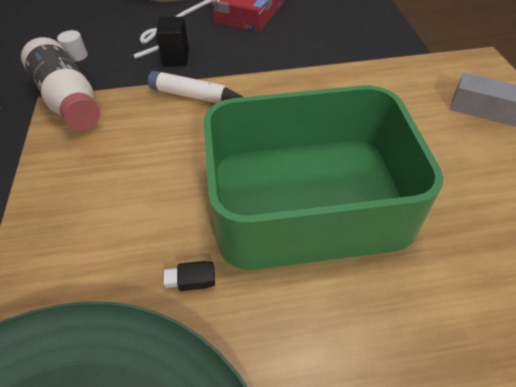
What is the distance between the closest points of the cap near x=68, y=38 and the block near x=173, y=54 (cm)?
9 cm
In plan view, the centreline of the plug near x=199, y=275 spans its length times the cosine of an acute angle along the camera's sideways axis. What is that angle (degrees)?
6 deg
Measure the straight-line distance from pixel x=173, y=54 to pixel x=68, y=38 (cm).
11 cm
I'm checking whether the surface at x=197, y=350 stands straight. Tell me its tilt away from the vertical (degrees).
50 deg
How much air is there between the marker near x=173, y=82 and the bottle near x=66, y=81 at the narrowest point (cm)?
5 cm
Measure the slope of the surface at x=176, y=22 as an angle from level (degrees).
0 deg
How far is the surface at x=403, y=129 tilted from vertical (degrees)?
0 deg
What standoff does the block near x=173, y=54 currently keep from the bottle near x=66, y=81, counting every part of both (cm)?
8 cm
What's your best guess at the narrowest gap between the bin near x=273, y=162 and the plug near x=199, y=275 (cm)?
1 cm
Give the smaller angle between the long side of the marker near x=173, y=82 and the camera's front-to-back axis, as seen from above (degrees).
69 deg
